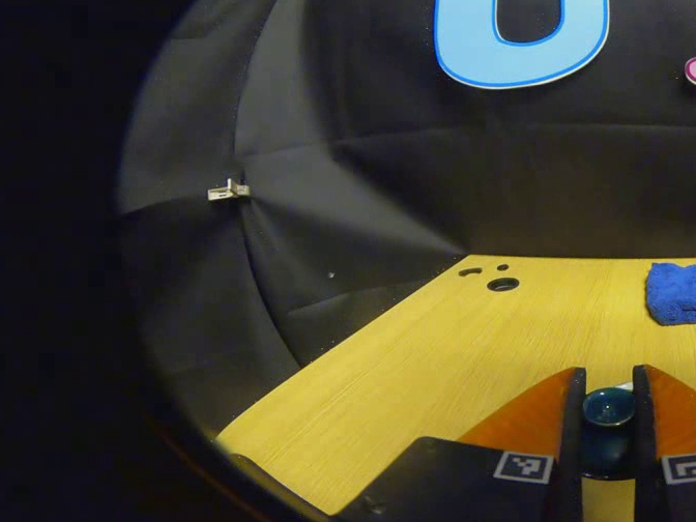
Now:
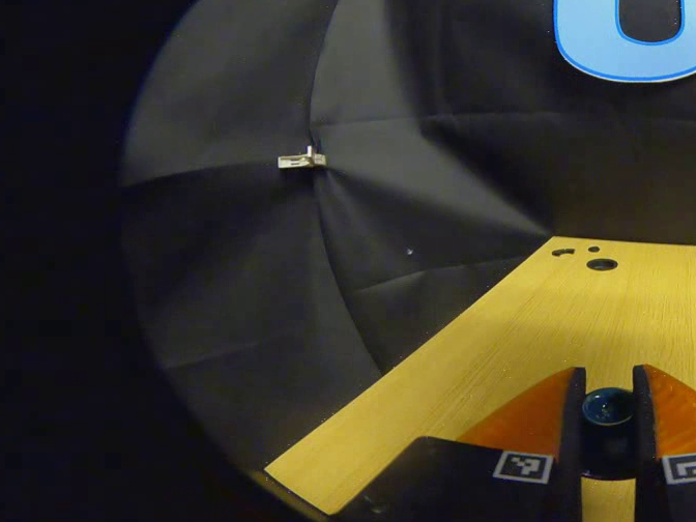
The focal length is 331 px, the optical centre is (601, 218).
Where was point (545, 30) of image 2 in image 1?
[426, 43]
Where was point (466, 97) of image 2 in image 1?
[367, 119]
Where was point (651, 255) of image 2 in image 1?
[560, 272]
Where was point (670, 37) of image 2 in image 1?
[549, 34]
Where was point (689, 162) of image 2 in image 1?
[584, 168]
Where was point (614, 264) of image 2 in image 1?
[516, 284]
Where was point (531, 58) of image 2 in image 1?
[421, 73]
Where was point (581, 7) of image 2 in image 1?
[460, 15]
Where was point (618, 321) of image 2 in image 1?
[491, 349]
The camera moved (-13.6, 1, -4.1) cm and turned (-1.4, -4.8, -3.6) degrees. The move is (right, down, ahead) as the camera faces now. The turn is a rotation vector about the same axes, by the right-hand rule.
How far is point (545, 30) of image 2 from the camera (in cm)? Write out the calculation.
Match in image 1: (426, 43)
Lens distortion: too large to triangulate
Estimated depth: about 49.5 cm
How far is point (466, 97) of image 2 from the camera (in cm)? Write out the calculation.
Match in image 1: (367, 119)
Lens distortion: too large to triangulate
Estimated depth: about 58.0 cm
